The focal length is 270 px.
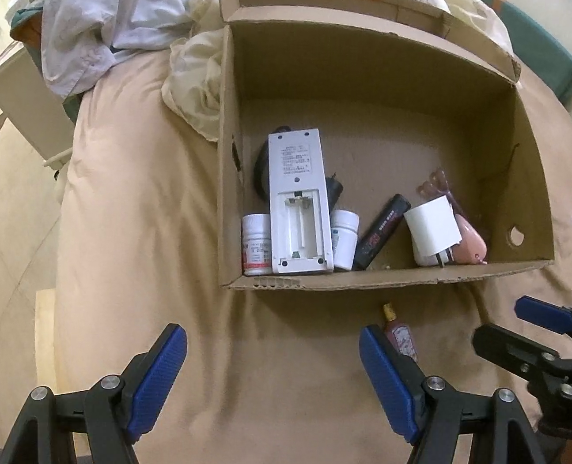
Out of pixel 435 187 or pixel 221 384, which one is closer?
pixel 221 384

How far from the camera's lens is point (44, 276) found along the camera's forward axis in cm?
65.4

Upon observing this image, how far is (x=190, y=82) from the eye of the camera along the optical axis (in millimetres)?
263

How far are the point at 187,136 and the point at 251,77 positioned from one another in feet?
0.34

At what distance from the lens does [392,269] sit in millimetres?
235

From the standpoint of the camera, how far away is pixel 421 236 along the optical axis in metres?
0.21

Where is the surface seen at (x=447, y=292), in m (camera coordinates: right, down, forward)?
(0.157, 0.055, 0.226)

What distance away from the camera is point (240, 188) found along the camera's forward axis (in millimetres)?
210

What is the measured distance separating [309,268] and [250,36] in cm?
18.1

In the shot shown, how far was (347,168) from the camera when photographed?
0.25 m

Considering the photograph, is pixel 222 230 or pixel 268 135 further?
pixel 268 135

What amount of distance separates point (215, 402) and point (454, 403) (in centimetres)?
18.0

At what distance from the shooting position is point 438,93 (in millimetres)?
225

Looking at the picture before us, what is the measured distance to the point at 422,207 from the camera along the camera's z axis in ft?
0.67

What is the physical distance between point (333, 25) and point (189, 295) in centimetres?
24.1

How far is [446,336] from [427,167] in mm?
171

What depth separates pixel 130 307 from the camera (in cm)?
20.2

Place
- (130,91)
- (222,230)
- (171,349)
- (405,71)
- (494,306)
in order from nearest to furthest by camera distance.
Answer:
1. (171,349)
2. (222,230)
3. (405,71)
4. (494,306)
5. (130,91)

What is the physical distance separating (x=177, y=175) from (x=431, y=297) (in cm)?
27.5

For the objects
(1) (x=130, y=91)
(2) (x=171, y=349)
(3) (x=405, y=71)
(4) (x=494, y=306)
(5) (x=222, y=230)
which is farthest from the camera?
(1) (x=130, y=91)

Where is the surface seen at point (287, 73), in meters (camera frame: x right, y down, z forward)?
(0.003, -0.142, 0.214)

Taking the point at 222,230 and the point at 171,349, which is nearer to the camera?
the point at 171,349

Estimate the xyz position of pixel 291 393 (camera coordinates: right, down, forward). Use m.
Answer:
(0.005, 0.124, 0.184)
